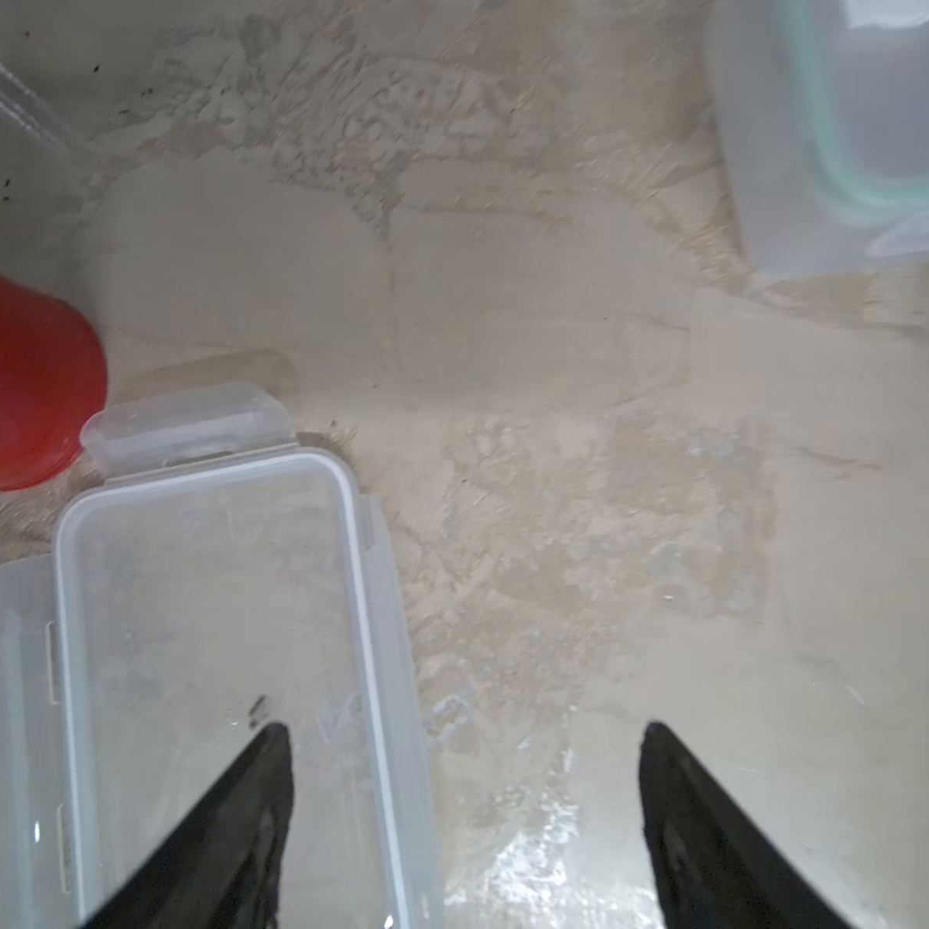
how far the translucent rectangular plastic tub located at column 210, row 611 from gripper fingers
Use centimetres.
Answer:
17.2
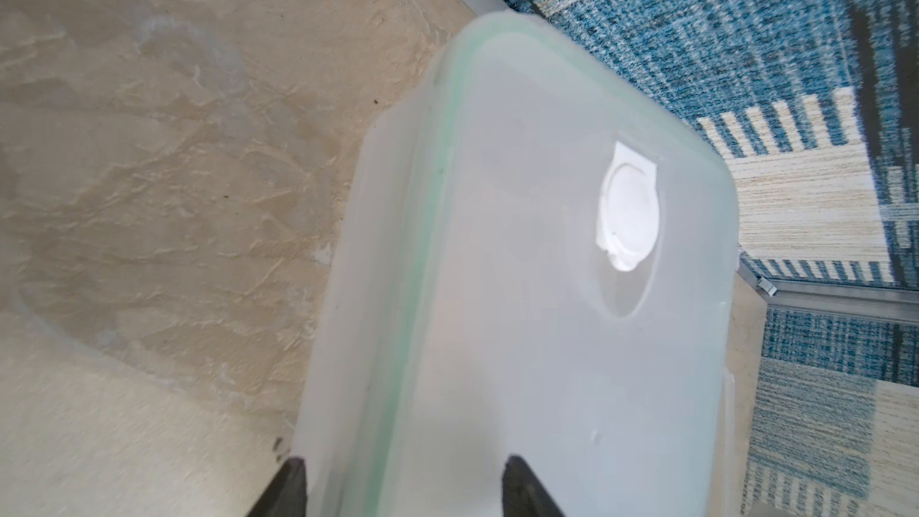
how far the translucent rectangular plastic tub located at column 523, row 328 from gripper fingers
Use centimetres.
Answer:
4.8
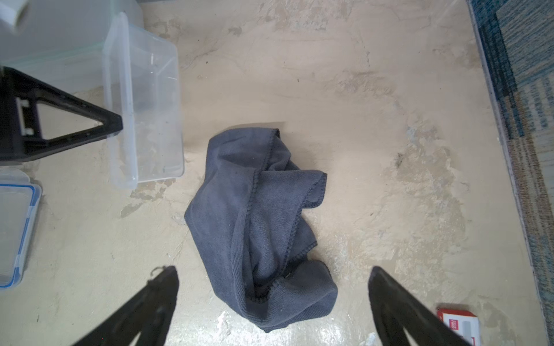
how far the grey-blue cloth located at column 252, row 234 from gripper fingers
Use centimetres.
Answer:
12.3
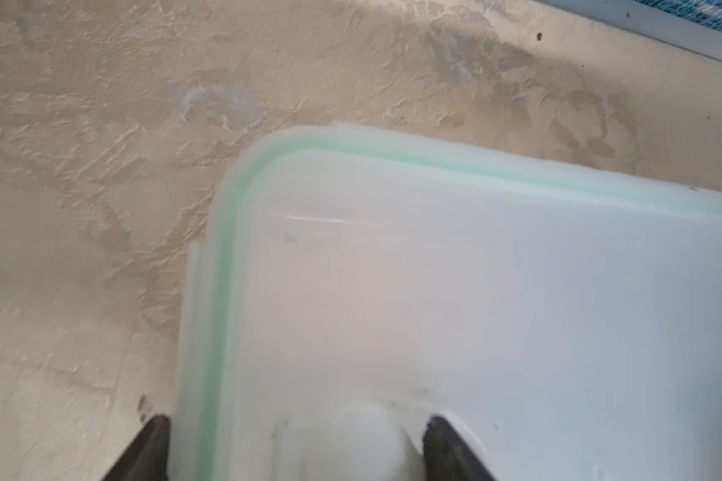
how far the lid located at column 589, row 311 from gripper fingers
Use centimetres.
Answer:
9.6
